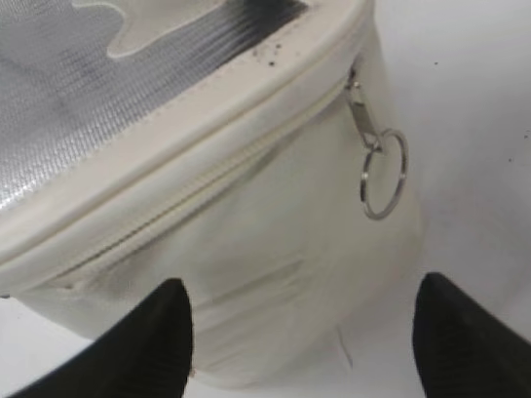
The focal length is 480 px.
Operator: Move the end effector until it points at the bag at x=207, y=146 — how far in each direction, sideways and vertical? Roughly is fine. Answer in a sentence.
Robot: Lining up the fingers on the bag at x=207, y=146 means moving them 2 cm left and 5 cm up.
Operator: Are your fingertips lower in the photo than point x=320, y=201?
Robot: Yes.
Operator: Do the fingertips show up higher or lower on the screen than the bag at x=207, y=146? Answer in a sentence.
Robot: In the picture, the fingertips appear lower than the bag at x=207, y=146.
